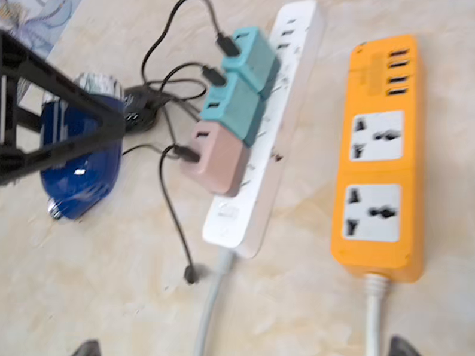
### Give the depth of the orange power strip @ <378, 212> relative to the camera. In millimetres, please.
About 247 millimetres

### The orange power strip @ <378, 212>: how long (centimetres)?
About 16.1 centimetres

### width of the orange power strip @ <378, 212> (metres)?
About 0.052 metres

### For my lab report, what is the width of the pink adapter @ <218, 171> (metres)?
About 0.045 metres

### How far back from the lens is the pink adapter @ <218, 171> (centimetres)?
About 29.3 centimetres

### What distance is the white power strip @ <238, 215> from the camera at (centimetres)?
About 30.7 centimetres

